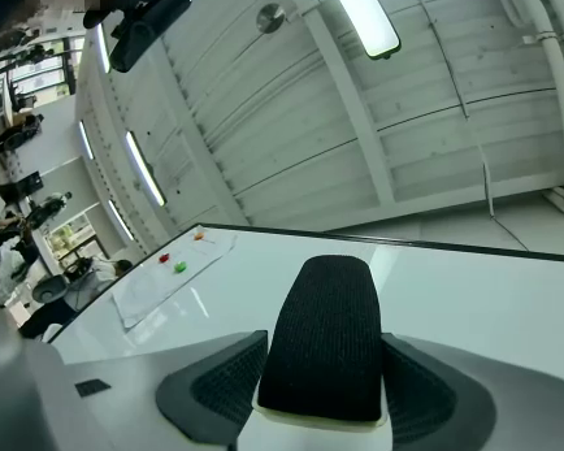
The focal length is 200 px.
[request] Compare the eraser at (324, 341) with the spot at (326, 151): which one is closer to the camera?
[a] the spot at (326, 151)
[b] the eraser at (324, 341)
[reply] [b] the eraser at (324, 341)
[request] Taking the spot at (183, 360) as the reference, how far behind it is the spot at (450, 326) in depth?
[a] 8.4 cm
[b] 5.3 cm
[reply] [a] 8.4 cm
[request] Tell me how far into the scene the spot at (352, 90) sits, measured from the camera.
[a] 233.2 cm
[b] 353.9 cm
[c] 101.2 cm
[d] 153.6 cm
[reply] [c] 101.2 cm
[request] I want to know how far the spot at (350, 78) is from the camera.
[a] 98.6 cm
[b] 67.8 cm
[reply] [a] 98.6 cm
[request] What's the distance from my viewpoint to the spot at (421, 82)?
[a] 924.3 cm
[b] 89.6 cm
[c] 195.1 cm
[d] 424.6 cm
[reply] [b] 89.6 cm
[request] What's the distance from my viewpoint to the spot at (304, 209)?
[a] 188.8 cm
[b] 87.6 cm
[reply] [a] 188.8 cm
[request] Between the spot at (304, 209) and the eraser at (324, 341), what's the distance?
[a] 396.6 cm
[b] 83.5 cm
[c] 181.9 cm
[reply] [c] 181.9 cm
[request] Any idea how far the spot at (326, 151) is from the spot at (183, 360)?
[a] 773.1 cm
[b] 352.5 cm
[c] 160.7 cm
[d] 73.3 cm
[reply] [c] 160.7 cm
